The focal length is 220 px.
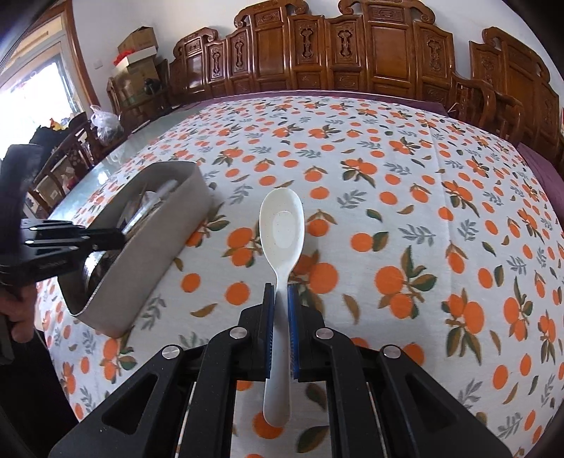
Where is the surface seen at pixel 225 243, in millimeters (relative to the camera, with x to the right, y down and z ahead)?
(-55, 6, 208)

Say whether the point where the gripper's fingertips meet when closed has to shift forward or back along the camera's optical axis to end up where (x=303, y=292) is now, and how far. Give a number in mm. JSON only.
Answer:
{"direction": "forward", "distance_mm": 33}

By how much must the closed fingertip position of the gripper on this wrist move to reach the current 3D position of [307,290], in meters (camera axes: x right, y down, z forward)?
(0.020, 0.004, 0.034)

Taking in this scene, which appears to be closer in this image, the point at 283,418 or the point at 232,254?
the point at 283,418

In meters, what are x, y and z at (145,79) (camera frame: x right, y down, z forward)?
(-1.198, -1.396, 1.240)

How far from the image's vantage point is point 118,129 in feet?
4.217

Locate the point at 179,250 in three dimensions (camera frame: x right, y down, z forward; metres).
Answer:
(-0.107, 0.014, 0.212)

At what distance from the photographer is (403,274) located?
15.5 cm

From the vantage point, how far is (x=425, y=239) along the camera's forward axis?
0.562 feet

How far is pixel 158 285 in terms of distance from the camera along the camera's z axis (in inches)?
7.41

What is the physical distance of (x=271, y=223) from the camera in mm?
156

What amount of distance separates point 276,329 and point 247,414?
6.8 cm

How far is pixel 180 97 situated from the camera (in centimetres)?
148.7

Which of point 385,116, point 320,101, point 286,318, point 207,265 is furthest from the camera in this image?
point 320,101

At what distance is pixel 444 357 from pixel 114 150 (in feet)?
3.561

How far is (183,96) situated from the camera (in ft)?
4.797

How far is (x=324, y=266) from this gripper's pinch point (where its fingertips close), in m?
0.058

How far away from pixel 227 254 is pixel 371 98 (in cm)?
98.4

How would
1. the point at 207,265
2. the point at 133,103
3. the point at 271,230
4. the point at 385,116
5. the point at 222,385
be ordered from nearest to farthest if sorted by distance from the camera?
the point at 222,385, the point at 271,230, the point at 207,265, the point at 385,116, the point at 133,103

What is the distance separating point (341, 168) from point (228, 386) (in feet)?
0.857

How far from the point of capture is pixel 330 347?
71mm

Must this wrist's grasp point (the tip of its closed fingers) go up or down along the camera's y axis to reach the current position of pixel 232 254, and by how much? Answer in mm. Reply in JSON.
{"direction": "up", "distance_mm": 21}

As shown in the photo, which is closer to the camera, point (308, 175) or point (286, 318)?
point (286, 318)

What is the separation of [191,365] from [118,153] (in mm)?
853

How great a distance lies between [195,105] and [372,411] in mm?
1751

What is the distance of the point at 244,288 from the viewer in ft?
0.568

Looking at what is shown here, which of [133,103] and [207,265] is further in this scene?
[133,103]
